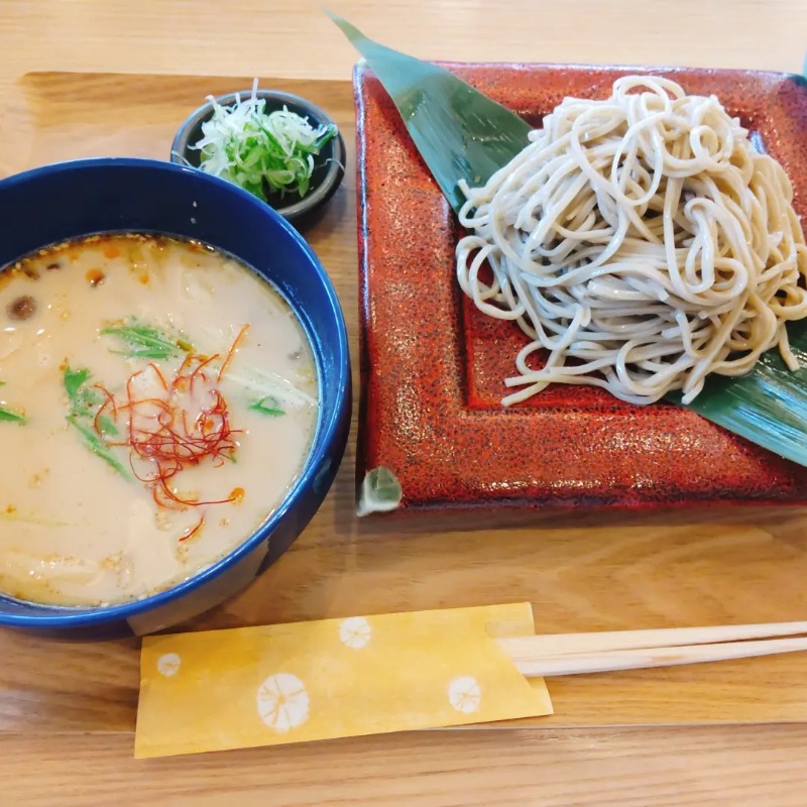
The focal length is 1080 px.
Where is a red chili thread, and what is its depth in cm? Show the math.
Location: (177, 426)
Endpoints: (154, 500), (245, 325)
Apparent size = √((245 - 154)² + (500 - 325)²) = 197 px
Physical size ≈ 7.5 cm
Depth = focal length × physical size / apparent size = 1080 × 7.5 / 197 = 41.1 cm
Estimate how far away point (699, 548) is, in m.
0.434
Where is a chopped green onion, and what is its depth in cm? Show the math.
Location: (261, 146)
Endpoints: (203, 136), (318, 155)
Apparent size = √((318 - 203)² + (155 - 136)²) = 117 px
Physical size ≈ 5.2 cm
Depth = focal length × physical size / apparent size = 1080 × 5.2 / 117 = 48.0 cm
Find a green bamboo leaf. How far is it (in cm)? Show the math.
Location: (444, 116)
Endpoints: (329, 11), (498, 168)
Apparent size = √((498 - 329)² + (168 - 11)²) = 231 px
Physical size ≈ 10.3 cm
Depth = focal length × physical size / apparent size = 1080 × 10.3 / 231 = 48.2 cm
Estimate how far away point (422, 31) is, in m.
0.565
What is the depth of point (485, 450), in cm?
42.0
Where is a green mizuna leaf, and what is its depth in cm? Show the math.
Location: (87, 417)
Endpoints: (67, 367), (124, 478)
Apparent size = √((124 - 67)² + (478 - 367)²) = 125 px
Physical size ≈ 4.8 cm
Depth = focal length × physical size / apparent size = 1080 × 4.8 / 125 = 41.5 cm
